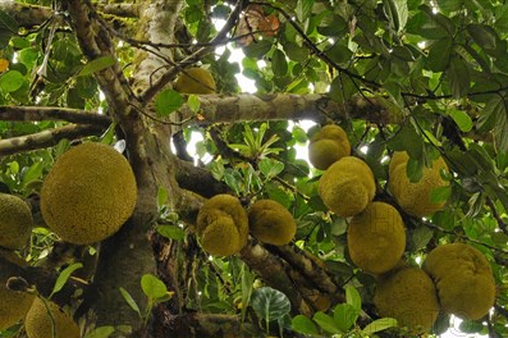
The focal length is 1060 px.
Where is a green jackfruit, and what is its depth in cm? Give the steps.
Location: (88, 193)
Endpoints: (63, 238), (114, 150)
Span in the image = √((114 − 63)² + (238 − 150)²) = 102 px
Real span ≈ 30.4 cm
Depth = focal length × real span / span in the image = 1060 × 30.4 / 102 = 315.9 cm
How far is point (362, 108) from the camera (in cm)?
448.7
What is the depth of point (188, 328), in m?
3.154
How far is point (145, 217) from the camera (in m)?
3.361
